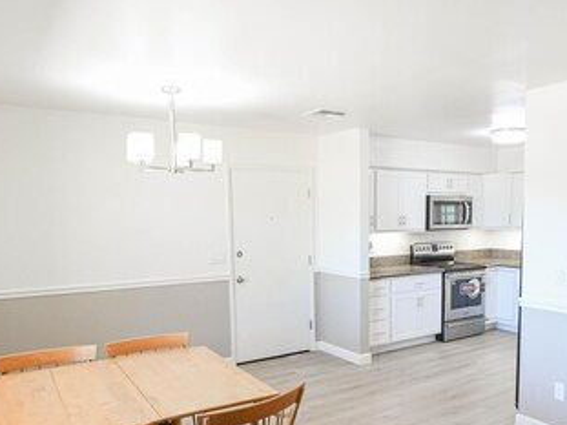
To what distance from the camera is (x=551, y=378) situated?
3.42m

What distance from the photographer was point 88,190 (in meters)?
4.80

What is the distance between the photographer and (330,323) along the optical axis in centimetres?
579

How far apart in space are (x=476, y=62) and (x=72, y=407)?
2735 mm

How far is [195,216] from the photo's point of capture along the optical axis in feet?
17.3

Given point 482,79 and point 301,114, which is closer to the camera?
point 482,79

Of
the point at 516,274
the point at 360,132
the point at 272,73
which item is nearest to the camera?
the point at 272,73

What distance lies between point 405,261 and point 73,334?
3.87 meters

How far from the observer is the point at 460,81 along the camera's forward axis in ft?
11.2

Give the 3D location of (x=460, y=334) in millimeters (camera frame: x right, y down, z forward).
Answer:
(2193, 1508, 6272)

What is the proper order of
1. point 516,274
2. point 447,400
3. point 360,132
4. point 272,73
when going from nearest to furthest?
point 272,73 → point 447,400 → point 360,132 → point 516,274

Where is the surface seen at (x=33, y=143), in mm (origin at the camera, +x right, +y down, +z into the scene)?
(-1934, -520, 4619)

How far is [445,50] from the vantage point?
9.14 ft

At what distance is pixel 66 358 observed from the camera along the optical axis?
3432 millimetres

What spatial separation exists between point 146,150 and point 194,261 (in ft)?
6.72

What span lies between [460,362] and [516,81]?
3163 mm

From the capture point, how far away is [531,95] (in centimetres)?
354

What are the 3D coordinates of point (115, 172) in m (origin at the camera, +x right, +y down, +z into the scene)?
(-1.41, -0.32, 4.91)

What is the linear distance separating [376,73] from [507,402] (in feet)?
9.45

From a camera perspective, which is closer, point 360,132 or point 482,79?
point 482,79

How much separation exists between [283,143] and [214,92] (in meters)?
1.90

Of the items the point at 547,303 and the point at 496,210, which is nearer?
the point at 547,303

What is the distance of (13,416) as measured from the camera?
245 centimetres
